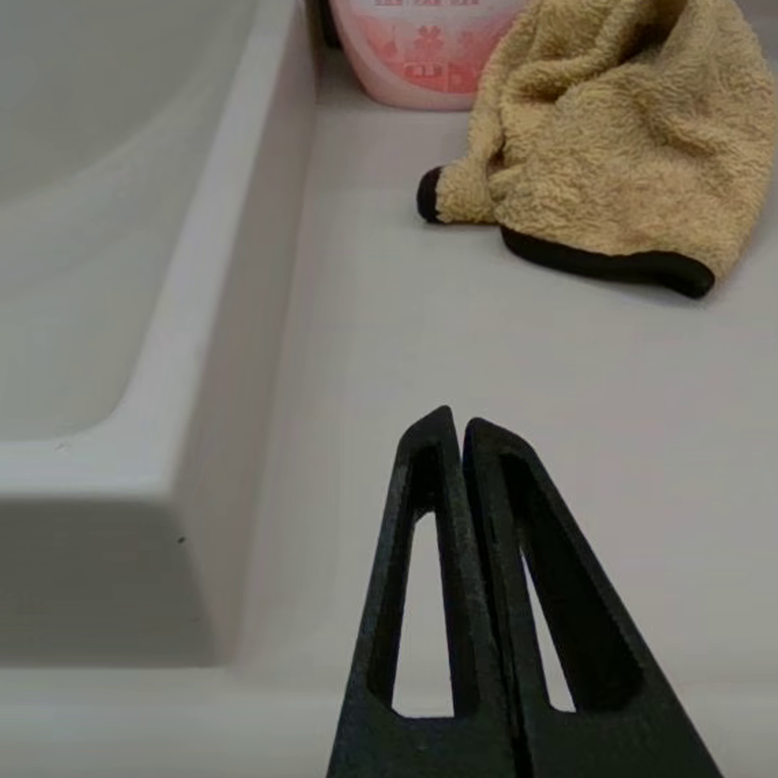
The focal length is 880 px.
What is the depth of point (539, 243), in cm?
31.7
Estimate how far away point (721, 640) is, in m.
0.211
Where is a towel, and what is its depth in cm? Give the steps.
Pixel: (623, 123)
Endpoints: (479, 84), (771, 161)
Size in the image = √((771 - 479)² + (161 - 84)²) = 302 px
True size ≈ 11.8 cm
Distance from the camera = focal length · true size / size in the image = 880 · 11.8 / 302 = 34.4 cm
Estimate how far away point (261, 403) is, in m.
0.250
